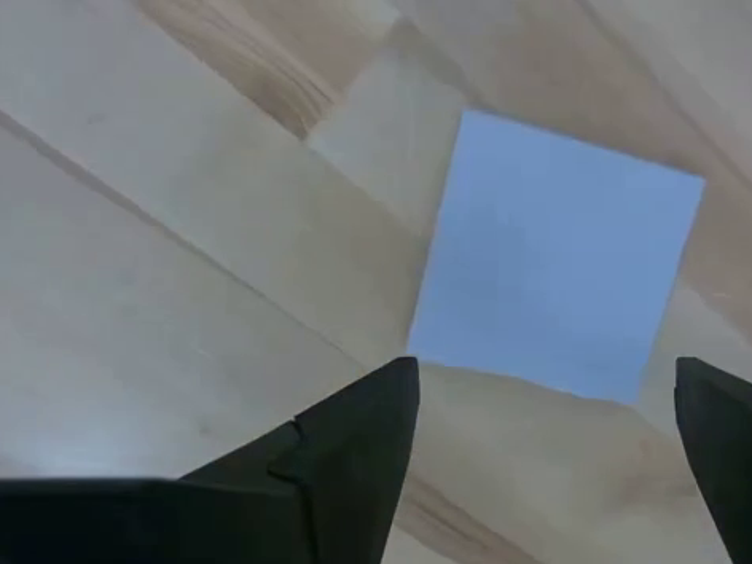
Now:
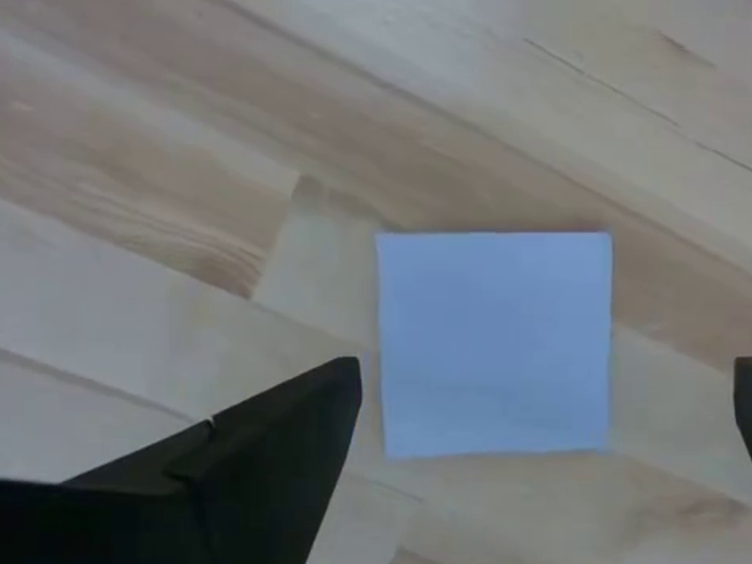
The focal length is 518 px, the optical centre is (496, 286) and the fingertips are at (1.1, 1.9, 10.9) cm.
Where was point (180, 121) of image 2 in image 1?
out of view
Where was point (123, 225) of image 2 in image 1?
[180, 10]
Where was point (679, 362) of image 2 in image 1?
[726, 337]
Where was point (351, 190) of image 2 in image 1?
[451, 52]
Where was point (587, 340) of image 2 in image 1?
[645, 287]
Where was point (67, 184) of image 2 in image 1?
out of view
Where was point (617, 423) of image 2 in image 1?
[647, 383]
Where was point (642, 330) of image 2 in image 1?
[702, 292]
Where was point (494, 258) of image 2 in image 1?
[580, 173]
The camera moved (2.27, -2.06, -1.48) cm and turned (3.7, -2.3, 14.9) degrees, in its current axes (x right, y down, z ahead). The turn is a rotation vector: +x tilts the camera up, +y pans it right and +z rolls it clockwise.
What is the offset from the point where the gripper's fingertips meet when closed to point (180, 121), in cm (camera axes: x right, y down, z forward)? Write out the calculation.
In image 1: out of view, so can't triangulate
Depth ≈ 14.8 cm
Right of the camera = (x − centre x) × depth / focal length = (180 − 496) × 14.8 / 518 = -9.0 cm
Down from the camera = (y − centre y) × depth / focal length = (121 − 286) × 14.8 / 518 = -4.7 cm
Offset = (right, down, depth) − fingertips = (-9.0, -4.7, 14.8) − (1.1, 1.9, 10.9) = (-10.1, -6.6, 3.9) cm
Is that point where the fingertips would close? no
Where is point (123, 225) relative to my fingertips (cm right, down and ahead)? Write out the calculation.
In image 1: (180, 10)
Lens distortion: small
With the camera's turn undone = (180, 10) rotated by (-3.7, 2.3, -14.9) degrees = (163, 140)
Disparity in y = 140 − 225 = -85 px
Pixels from centre = 140 − 286 = -146 px
Depth = (focal length × move down − pixels from centre × move ahead) / disparity = (518 × (-2.06) − (-146) × (-1.48)) / (-85) = (-1067.08 − 216.08) / (-85) = -1283.16 / (-85) = 15.1 cm
Right of the camera ≈ -11.0 cm
Down from the camera ≈ -1.8 cm
Offset = (right, down, depth) − fingertips = (-11.0, -1.8, 15.1) − (1.1, 1.9, 10.9) = (-12.1, -3.7, 4.2) cm
Is that point where the fingertips would close? no
